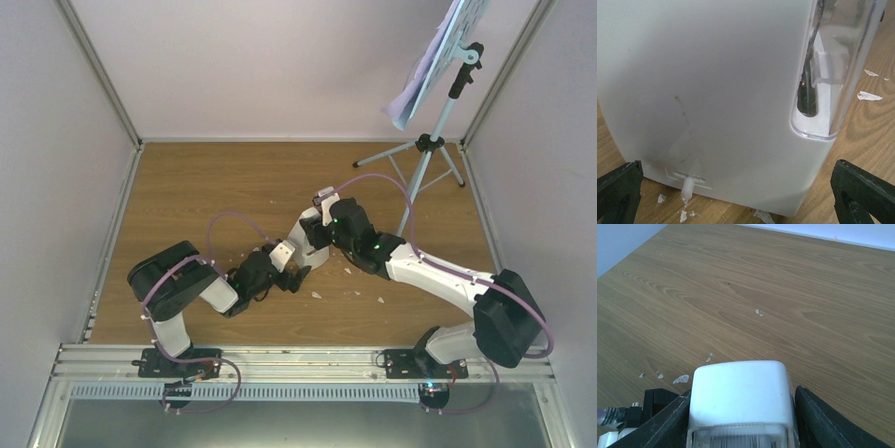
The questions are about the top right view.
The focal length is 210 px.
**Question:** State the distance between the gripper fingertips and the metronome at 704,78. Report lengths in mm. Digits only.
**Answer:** 53

